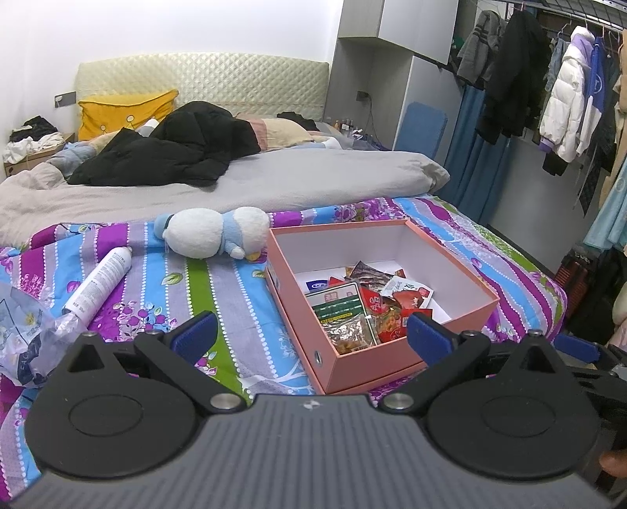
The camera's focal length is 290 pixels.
(1) Please determine whether pixel 170,325 is closer to the camera than pixel 465,16. (Y/N)
Solution: Y
(2) What is the distance between the camera and pixel 149,80? In cm, please.
Solution: Close to 141.6 cm.
(3) Give me the depth of pixel 307,308. In cm, please.
Solution: Looks like 38.1 cm.
(4) What's the spatial distance between pixel 170,325 and pixel 149,80? In cm, please.
Solution: approx 170.8 cm
(5) At what distance from the camera does pixel 524,100 appear? In cm, please.
Solution: The depth is 112.8 cm.
